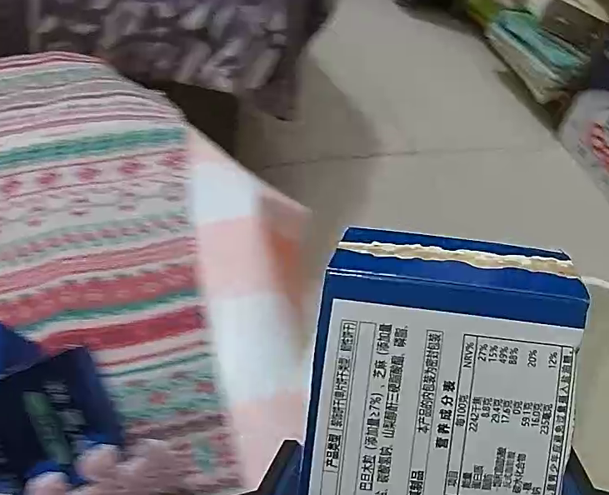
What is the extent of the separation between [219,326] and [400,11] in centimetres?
114.7

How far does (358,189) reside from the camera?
2.358ft

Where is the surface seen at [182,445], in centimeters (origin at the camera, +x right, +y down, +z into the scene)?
(-5.6, 8.2, 20.8)

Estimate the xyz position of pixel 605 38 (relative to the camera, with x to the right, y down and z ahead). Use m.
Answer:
(0.481, -0.380, 0.716)

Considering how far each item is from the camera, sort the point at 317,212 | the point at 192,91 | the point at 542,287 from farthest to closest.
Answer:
the point at 317,212, the point at 192,91, the point at 542,287

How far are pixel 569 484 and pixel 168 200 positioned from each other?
0.268 m

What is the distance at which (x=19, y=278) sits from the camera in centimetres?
25.8

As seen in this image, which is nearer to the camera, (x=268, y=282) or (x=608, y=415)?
(x=268, y=282)

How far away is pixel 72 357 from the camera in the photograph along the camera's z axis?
7.39 inches

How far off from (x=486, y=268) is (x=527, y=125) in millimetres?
908

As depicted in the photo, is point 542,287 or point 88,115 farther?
point 88,115

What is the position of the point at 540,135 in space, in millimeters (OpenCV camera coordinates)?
(427, -223, 875)

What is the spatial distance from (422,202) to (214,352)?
1.742 feet

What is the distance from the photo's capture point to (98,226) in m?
0.285

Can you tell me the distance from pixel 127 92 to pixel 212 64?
11.7 centimetres

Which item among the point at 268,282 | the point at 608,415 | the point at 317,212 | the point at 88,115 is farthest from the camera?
the point at 317,212

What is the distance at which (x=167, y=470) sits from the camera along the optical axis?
0.615 feet

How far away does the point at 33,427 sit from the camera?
0.585ft

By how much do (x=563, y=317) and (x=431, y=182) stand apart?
0.677m

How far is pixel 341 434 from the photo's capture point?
0.095 meters

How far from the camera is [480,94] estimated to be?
3.086 ft

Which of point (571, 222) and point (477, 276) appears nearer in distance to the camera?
point (477, 276)

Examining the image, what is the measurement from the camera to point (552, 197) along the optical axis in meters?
0.758
